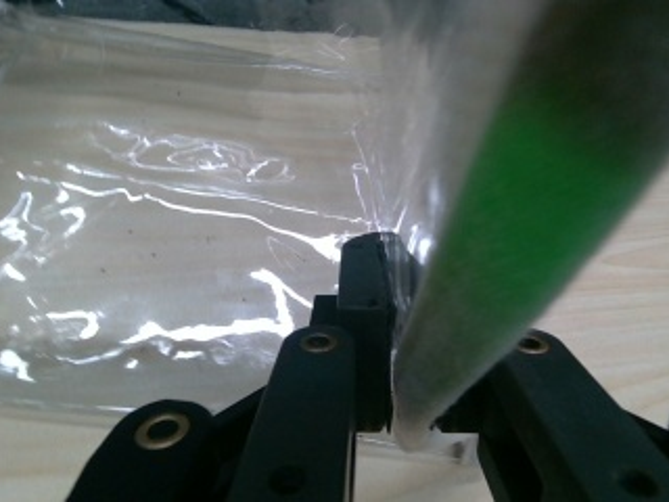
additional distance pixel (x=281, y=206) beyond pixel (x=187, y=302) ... 2.9 cm.
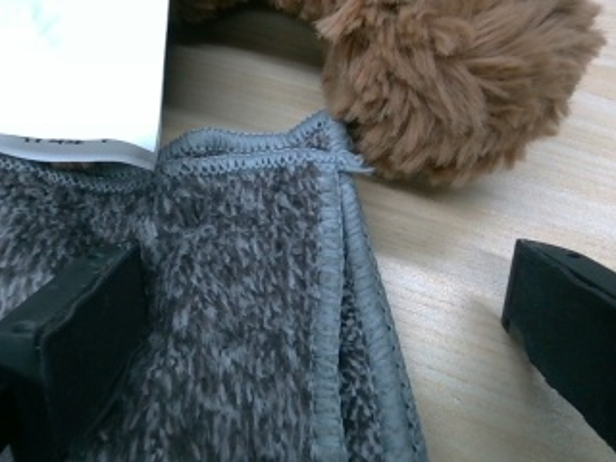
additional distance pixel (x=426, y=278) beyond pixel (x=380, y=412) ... 2.9 cm.
